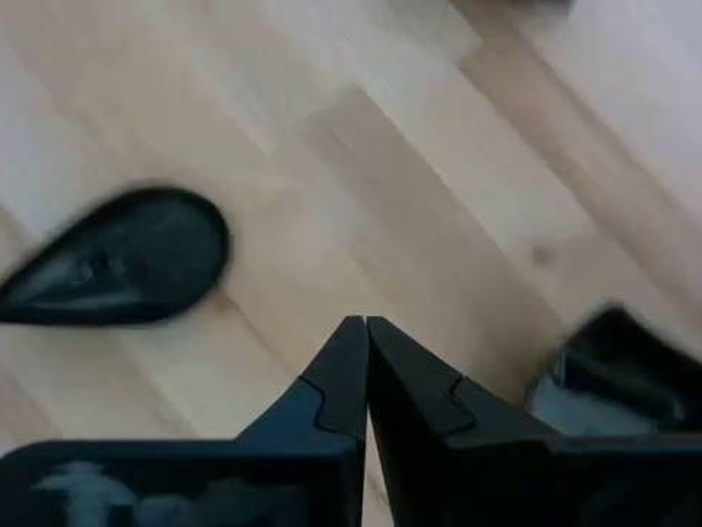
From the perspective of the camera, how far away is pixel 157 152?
17.8 cm

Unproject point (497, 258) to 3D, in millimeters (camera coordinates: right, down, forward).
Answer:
(53, -2, 175)

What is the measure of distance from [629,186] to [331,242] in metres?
0.108

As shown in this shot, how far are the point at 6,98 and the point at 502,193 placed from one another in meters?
0.194

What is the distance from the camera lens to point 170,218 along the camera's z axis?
0.169 metres

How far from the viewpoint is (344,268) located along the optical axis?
178 mm

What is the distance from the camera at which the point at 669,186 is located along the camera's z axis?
0.170 metres

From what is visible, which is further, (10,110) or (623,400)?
(10,110)

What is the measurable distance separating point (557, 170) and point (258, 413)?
0.143m

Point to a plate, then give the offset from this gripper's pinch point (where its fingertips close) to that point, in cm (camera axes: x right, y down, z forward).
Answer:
(625, 382), offset (8.4, 2.1, 4.8)

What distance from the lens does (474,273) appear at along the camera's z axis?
176 mm

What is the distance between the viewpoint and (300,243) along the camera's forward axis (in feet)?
0.584

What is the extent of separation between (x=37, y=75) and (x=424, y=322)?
0.177 metres

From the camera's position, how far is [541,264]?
0.572 ft

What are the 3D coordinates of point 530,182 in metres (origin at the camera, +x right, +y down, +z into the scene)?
(0.064, -0.029, 0.173)

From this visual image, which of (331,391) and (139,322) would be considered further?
(139,322)

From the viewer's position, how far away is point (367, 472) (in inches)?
7.19

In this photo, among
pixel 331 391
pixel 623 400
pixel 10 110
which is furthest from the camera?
pixel 10 110
